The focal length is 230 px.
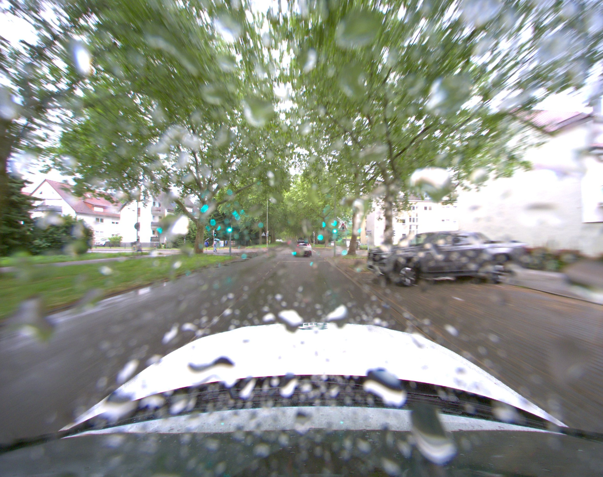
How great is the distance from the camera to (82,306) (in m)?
5.68

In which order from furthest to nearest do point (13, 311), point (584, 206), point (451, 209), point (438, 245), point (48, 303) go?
point (451, 209) > point (584, 206) > point (438, 245) > point (48, 303) > point (13, 311)

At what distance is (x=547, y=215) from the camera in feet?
52.0

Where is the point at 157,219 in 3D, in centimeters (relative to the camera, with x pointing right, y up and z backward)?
(-2917, 336, -4442)

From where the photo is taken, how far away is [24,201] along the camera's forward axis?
20.1 metres

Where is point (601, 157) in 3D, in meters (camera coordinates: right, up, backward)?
(18.17, 4.84, -13.88)

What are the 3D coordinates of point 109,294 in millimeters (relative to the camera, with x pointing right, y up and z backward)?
(-5670, -1634, -6532)

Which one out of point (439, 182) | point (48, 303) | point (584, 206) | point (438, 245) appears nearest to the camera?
point (48, 303)

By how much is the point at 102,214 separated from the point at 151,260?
163 feet

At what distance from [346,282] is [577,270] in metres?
9.61

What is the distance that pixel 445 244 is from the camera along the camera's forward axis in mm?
7605

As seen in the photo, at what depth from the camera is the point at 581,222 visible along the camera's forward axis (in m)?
14.0

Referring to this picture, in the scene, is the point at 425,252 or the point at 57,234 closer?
the point at 425,252

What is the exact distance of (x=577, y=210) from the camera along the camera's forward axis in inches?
559

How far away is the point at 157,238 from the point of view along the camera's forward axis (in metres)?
42.8

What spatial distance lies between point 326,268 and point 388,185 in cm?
557

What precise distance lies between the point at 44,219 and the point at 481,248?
3335 cm

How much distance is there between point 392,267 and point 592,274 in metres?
8.37

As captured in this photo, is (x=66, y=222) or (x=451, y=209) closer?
(x=66, y=222)

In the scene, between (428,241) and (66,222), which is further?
(66,222)

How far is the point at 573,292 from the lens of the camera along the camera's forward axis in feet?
19.7

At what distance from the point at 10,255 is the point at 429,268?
1180 inches

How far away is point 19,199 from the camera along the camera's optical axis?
19.3 metres
